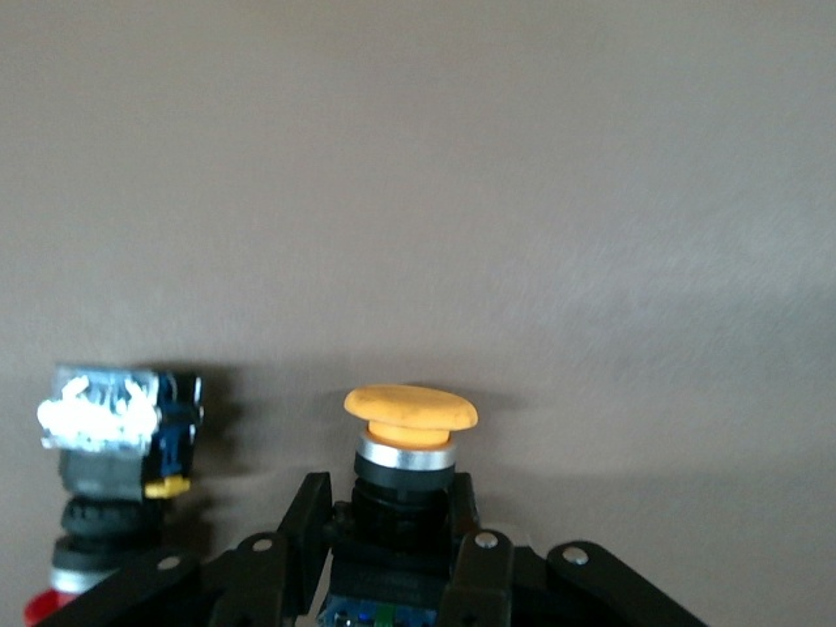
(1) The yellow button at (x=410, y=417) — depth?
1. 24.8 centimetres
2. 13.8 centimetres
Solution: 2.
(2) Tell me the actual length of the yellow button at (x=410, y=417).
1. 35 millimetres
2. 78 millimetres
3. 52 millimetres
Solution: 1.
